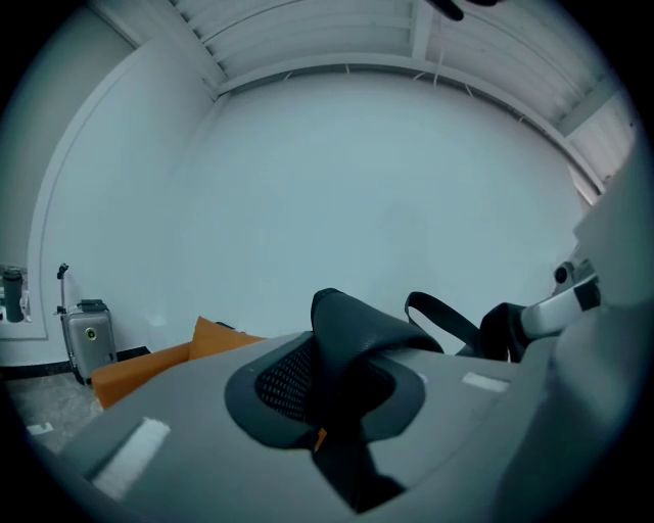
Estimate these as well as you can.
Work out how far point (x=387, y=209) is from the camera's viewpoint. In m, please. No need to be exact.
0.69

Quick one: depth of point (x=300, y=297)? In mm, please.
709

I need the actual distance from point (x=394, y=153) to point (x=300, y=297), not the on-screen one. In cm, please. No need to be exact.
92

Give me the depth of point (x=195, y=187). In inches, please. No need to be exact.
36

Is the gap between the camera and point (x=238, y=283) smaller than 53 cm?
No.

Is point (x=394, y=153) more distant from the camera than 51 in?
No.

